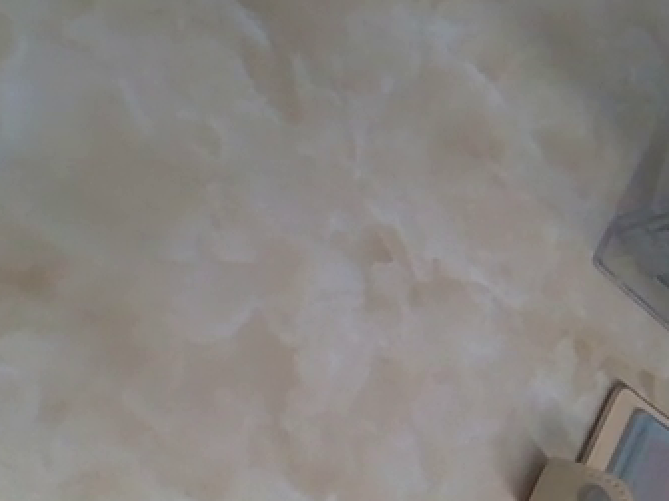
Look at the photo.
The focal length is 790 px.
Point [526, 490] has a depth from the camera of 29 cm.
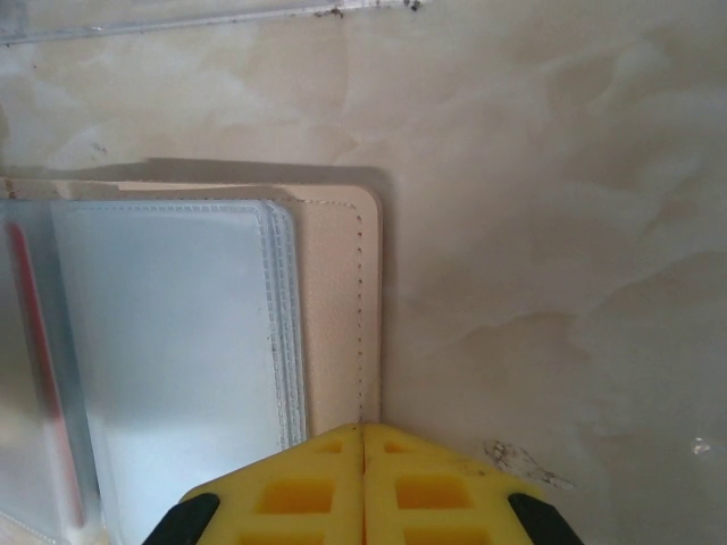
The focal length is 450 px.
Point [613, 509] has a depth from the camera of 8 cm.
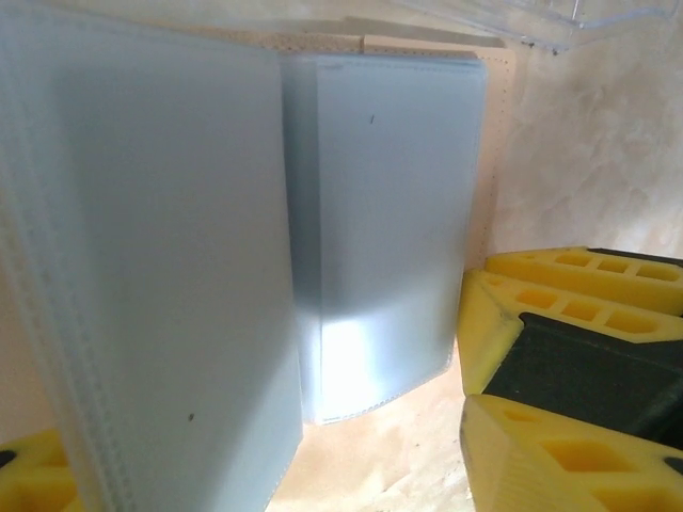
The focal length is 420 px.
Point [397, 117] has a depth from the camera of 10 cm.
